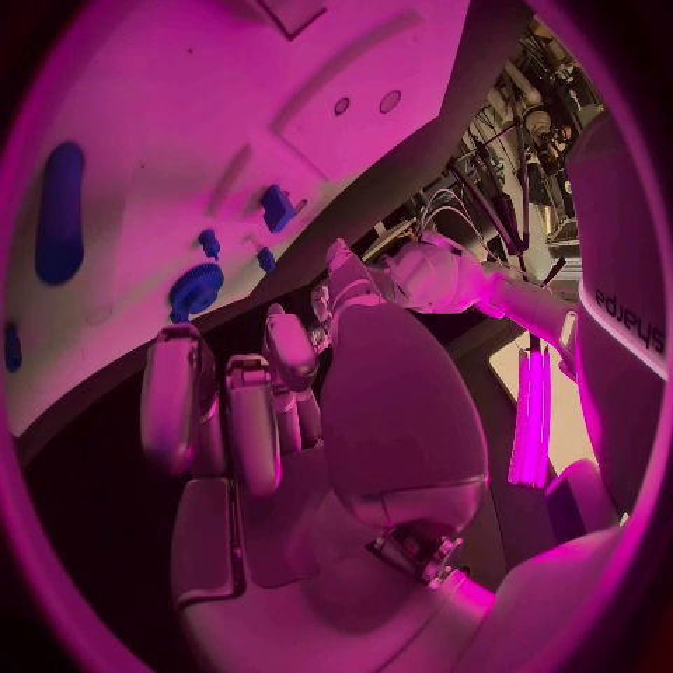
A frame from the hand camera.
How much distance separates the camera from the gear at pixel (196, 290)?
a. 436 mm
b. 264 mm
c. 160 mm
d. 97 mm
c
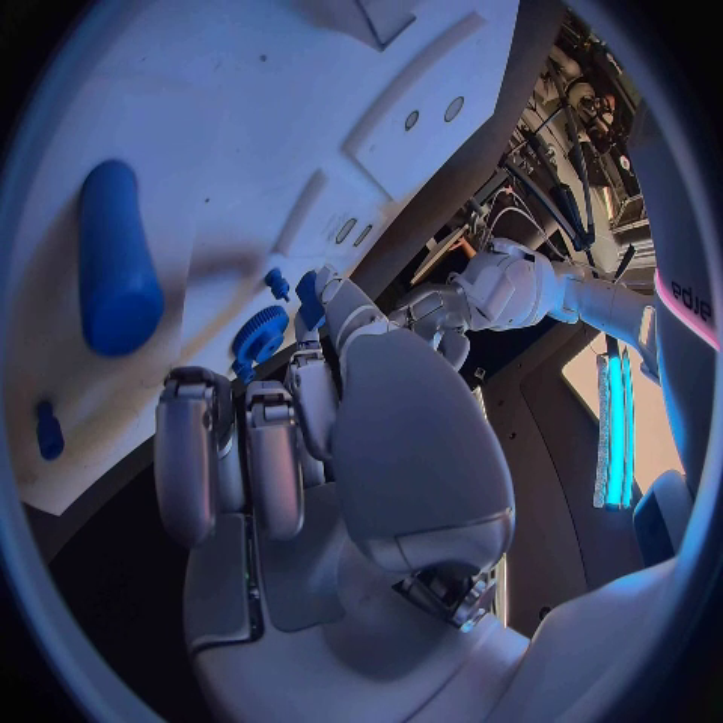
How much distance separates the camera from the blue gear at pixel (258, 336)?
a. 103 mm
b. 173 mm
b
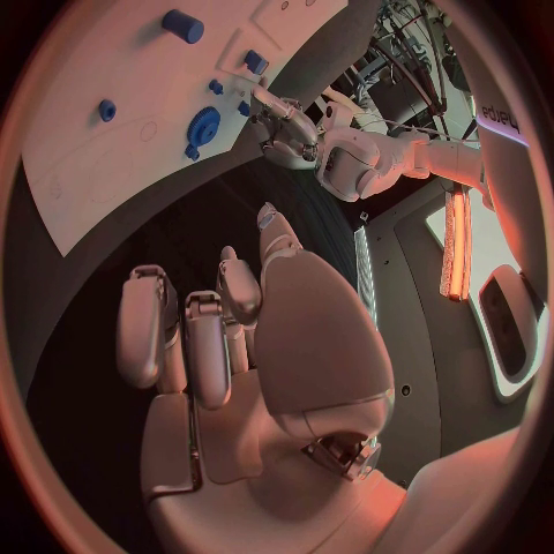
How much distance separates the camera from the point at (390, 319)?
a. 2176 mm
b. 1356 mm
b
